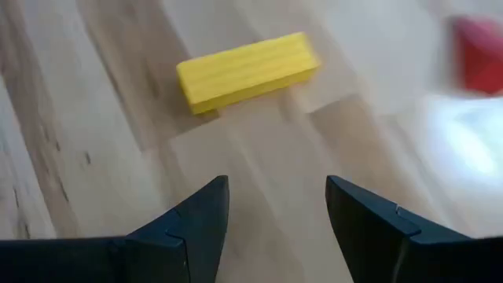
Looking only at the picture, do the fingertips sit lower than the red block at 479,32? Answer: yes
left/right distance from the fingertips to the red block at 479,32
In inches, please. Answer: right: 5.8
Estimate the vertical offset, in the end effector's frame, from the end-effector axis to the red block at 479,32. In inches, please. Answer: up: 2.5
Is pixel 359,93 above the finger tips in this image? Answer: yes
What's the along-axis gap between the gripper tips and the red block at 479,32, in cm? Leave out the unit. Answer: 10.0
